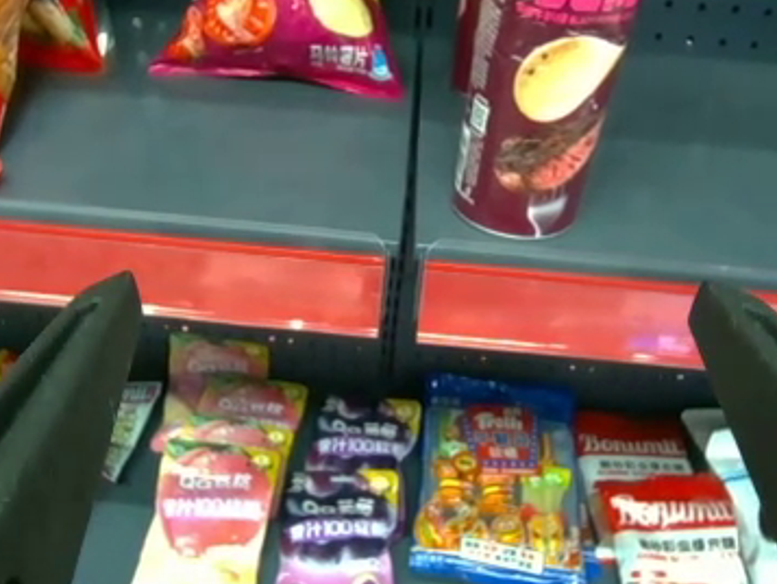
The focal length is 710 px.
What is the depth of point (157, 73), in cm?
47.0
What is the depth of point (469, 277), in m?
0.33
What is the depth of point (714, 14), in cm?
52.9
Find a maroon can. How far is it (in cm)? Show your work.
Location: (545, 59)
Endpoints: (470, 73), (614, 85)
Span in the image = sqrt((614 - 470)^2 + (85 - 73)^2) = 144 px
Real span: about 6.3 cm
Distance = focal length * real span / span in the image = 710 * 6.3 / 144 = 31.1 cm
